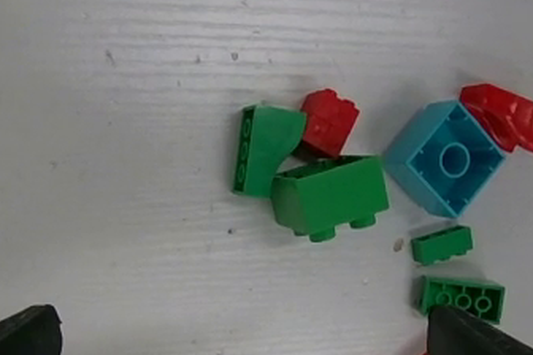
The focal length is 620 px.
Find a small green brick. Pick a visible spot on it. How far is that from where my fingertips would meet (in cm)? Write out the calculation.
Where the fingertips would meet: at (238, 319), depth ~ 14.9 cm
Small green brick: at (270, 130), depth ~ 21.4 cm
Ahead = object depth - fingertip depth = 21.4 - 14.9 = 6.5 cm
Right of the fingertips ~ 0.8 cm
Down from the fingertips ~ -5.8 cm
Total distance = sqrt(ahead**2 + right**2 + down**2) = sqrt(6.5**2 + 0.8**2 + (-5.8)**2) = 8.7 cm
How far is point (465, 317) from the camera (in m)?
0.130
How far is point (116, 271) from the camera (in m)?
0.220
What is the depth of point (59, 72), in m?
0.205
